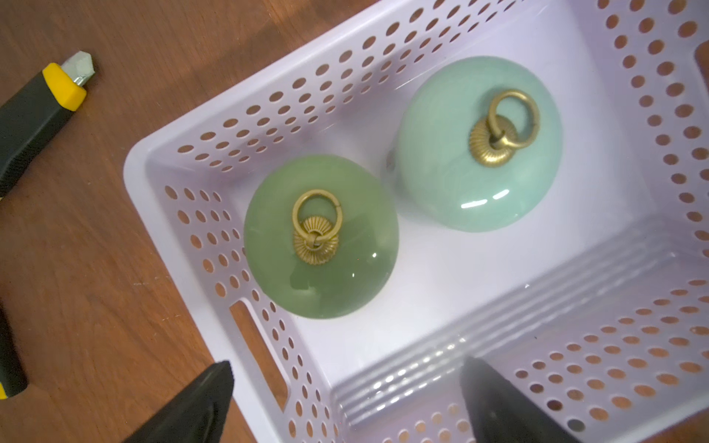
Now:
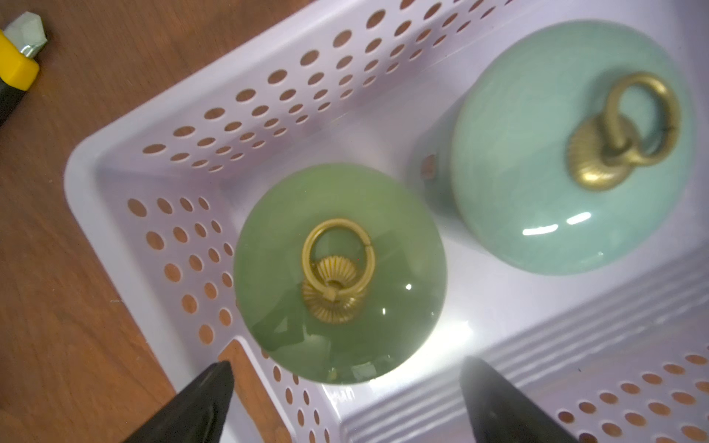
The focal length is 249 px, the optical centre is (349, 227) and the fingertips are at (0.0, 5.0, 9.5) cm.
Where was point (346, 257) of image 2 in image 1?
[323, 216]
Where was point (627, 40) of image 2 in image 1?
[506, 69]
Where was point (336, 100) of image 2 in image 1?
[323, 115]
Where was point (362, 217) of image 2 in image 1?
[334, 188]
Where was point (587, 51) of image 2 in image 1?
[479, 77]
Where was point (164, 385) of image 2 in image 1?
[177, 359]
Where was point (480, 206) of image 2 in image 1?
[419, 183]
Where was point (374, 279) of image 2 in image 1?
[344, 230]
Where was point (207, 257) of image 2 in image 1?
[220, 236]
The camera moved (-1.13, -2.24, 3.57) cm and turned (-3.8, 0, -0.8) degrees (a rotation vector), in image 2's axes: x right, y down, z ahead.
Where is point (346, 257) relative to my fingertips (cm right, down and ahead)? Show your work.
In image 1: (323, 216)
Lens distortion: small
Corrected for the turn = (323, 216) rotated by (3.8, 0, 0.8) degrees = (323, 199)
Shift in y = 199 - 257 = -58 px
Pixels from centre = 199 - 227 = -28 px
Depth = (focal length × move down - pixels from centre × move ahead) / shift = (249 × (-2.24) - (-28) × 3.57) / (-58) = (-557.76 - (-99.96)) / (-58) = -457.8 / (-58) = 7.9 cm
Right of the camera = (x - centre x) × depth / focal length = (346 - 349) × 7.9 / 249 = -0.1 cm
Down from the camera = (y - centre y) × depth / focal length = (257 - 227) × 7.9 / 249 = 1.0 cm
From the fingertips = (right, down, depth) - fingertips = (-0.1, 1.0, 7.9) - (0.0, 5.0, 9.5) = (-0.1, -4.0, -1.6) cm
Between the fingers? no
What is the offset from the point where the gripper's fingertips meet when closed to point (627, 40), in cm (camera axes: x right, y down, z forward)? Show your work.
In image 1: (506, 69)
Lens distortion: small
Corrected for the turn = (506, 69) rotated by (3.8, 0, 0.8) degrees = (516, 47)
Shift in x = 516 - 627 = -111 px
Pixels from centre = 516 - 349 = 167 px
Depth = (focal length × move right - pixels from centre × move ahead) / shift = (249 × (-1.13) - 167 × 3.57) / (-111) = (-281.37 - 596.19) / (-111) = -877.56 / (-111) = 7.9 cm
Right of the camera ≈ 8.8 cm
Down from the camera ≈ -5.6 cm
From the fingertips = (right, down, depth) - fingertips = (8.8, -5.6, 7.9) - (0.0, 5.0, 9.5) = (8.8, -10.6, -1.6) cm
Between the fingers? no
